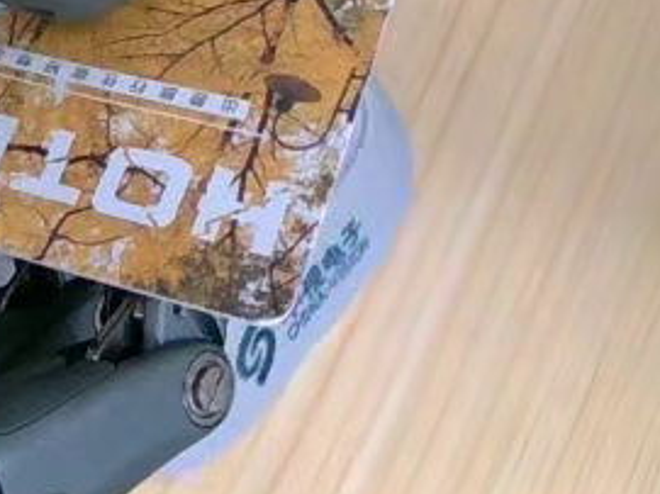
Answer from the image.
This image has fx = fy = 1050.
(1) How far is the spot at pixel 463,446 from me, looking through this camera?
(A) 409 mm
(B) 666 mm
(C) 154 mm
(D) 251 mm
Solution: (D) 251 mm
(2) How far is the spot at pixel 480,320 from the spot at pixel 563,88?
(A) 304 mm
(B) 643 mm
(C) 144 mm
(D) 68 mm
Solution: (D) 68 mm
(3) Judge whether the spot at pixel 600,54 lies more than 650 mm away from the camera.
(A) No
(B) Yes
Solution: (A) No
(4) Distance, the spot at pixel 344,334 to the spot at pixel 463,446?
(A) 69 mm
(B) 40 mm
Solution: (B) 40 mm
